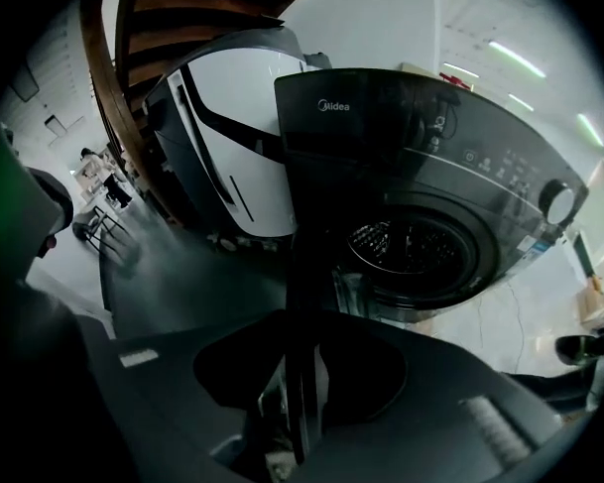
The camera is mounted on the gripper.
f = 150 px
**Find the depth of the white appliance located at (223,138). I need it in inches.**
~15.8in.

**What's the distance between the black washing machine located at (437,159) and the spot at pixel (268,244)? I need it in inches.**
~33.3in.

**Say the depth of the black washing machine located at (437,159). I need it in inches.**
~5.3in.

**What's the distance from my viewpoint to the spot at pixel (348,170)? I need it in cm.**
~22.0cm.

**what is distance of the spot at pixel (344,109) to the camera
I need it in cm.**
~15.6cm.

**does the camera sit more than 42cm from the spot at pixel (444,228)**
No.

